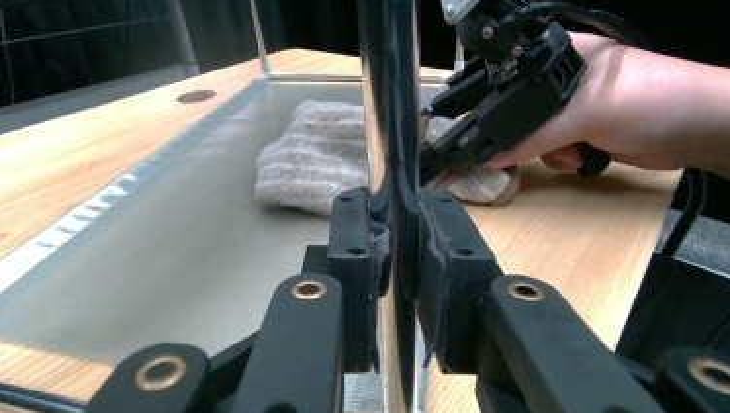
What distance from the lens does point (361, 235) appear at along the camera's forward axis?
8.6 centimetres

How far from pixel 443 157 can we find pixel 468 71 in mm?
81

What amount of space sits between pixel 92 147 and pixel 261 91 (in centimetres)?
21.1

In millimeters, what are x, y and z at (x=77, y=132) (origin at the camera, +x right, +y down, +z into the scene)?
(-321, -83, 459)

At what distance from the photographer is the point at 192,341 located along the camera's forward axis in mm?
211

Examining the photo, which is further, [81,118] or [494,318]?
[81,118]

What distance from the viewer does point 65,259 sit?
269 millimetres

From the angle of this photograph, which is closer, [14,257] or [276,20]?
[14,257]

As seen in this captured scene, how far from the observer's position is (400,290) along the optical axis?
0.304 feet

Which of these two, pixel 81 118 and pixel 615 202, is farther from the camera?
pixel 81 118

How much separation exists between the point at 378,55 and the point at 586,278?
21.2 cm

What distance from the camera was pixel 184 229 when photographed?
292 mm

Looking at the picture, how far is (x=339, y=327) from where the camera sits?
6.4cm

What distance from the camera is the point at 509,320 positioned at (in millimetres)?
65

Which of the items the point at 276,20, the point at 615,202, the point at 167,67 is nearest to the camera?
the point at 615,202

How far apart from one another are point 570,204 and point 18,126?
1.73m

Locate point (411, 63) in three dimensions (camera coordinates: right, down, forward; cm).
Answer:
(0.9, -2.6, 7.8)

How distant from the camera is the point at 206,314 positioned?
0.741ft

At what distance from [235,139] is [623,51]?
1.071 ft

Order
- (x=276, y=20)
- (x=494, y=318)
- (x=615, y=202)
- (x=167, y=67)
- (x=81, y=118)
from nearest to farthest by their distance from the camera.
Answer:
(x=494, y=318)
(x=615, y=202)
(x=81, y=118)
(x=276, y=20)
(x=167, y=67)

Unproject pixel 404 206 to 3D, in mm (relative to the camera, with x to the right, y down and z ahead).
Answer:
(8, 0, 88)

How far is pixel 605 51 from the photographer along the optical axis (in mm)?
263

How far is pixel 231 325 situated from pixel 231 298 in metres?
0.02
